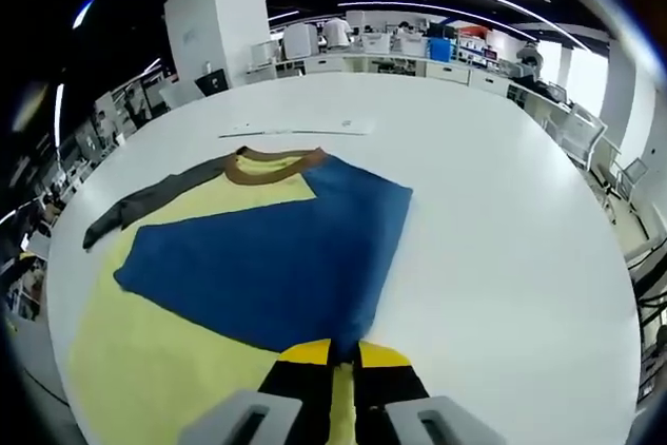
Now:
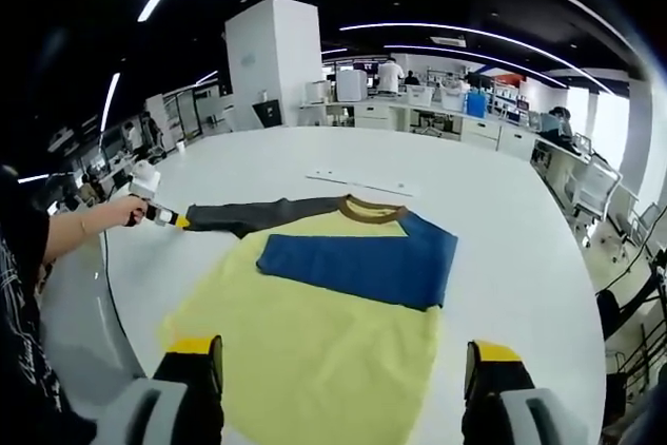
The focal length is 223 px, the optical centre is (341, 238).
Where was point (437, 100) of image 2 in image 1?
[397, 50]
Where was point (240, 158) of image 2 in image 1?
[163, 135]
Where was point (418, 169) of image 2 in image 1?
[370, 101]
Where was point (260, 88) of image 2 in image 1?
[203, 60]
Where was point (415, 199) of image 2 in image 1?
[366, 138]
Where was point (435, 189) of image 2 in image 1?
[396, 121]
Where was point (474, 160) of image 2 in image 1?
[447, 92]
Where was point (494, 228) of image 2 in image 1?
[499, 171]
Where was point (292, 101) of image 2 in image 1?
[238, 68]
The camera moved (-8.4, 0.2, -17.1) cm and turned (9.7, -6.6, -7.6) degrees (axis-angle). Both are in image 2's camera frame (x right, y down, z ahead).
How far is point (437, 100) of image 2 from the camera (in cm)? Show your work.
Match in image 1: (397, 50)
Lens distortion: too large to triangulate
Depth ≈ 203.9 cm
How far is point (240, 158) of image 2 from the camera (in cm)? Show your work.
Match in image 1: (163, 135)
Lens distortion: too large to triangulate
Depth ≈ 81.7 cm
